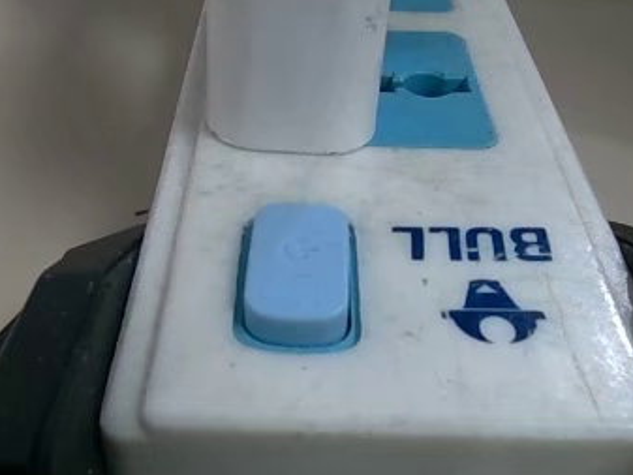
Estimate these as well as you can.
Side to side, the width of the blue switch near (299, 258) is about 11 mm.
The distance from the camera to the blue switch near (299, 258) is 79 mm.
